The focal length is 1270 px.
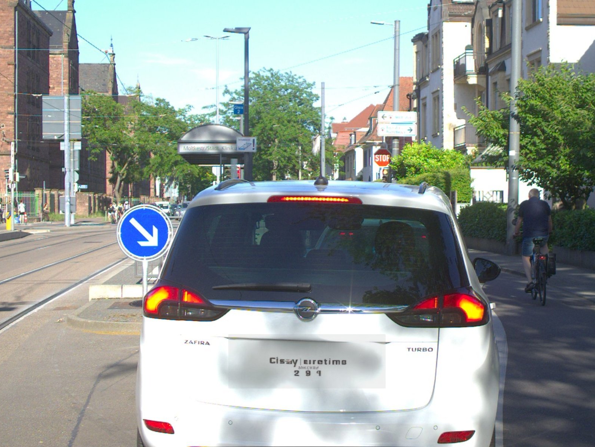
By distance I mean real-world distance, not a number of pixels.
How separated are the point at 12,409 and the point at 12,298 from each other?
419 inches

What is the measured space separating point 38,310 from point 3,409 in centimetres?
863

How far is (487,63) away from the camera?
217ft

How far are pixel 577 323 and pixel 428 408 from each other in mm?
11352

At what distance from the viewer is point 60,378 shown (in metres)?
11.0

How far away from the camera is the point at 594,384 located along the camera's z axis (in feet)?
36.8

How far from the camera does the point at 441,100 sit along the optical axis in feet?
234

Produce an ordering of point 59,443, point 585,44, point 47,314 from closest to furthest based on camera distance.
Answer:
point 59,443
point 47,314
point 585,44

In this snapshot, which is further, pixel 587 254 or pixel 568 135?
pixel 568 135

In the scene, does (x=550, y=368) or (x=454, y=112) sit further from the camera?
(x=454, y=112)

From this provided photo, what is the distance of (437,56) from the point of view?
7392 centimetres

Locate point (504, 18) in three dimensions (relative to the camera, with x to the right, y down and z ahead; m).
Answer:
(10.14, -9.94, 62.35)

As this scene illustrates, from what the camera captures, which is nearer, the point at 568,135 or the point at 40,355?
the point at 40,355

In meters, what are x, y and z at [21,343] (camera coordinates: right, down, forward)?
(-2.94, 1.26, 13.59)

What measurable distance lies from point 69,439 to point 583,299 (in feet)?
46.7

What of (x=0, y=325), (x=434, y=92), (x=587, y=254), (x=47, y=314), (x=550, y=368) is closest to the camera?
(x=550, y=368)

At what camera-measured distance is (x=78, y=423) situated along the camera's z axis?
8745mm

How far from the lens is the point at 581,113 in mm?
30705

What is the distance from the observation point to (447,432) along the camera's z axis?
18.8ft

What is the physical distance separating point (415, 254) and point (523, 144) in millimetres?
29257

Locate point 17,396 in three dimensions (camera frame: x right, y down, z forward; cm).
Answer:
(-219, 134, 998)

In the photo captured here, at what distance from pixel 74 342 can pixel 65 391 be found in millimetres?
3448

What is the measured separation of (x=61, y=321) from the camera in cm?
1600
